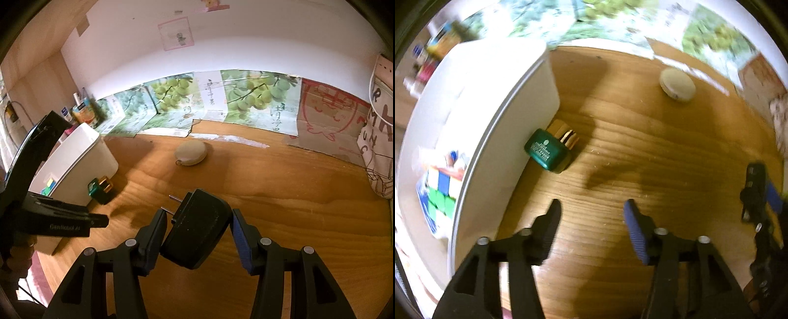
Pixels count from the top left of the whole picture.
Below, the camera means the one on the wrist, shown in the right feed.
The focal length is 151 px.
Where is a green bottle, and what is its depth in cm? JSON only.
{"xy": [549, 153], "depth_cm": 13.0}
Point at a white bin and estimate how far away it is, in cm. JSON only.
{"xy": [505, 122], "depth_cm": 10.0}
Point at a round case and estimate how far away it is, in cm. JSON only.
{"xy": [677, 84], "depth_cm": 15.3}
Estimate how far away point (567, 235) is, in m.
0.149
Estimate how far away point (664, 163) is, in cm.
15.5
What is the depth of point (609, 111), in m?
0.165
